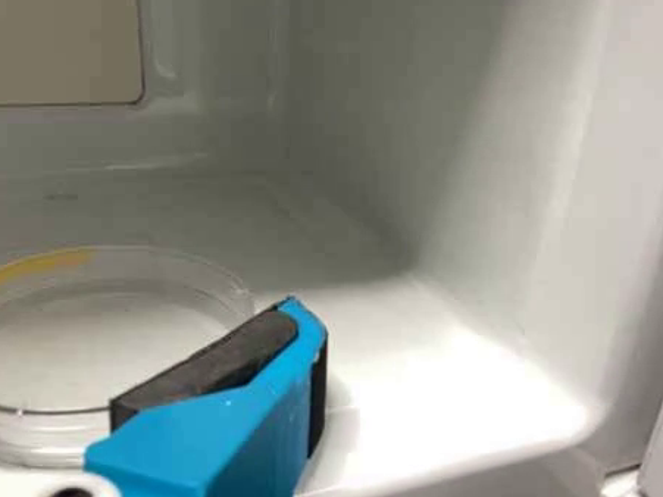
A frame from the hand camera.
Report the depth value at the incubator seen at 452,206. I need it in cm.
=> About 25.1 centimeters.
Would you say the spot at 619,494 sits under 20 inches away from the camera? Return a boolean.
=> True
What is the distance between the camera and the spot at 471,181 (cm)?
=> About 23.9 centimeters.
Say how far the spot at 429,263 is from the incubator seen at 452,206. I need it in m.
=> About 0.029 meters.
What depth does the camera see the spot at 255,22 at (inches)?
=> About 14.9 inches.
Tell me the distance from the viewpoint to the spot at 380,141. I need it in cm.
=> About 30.1 centimeters.
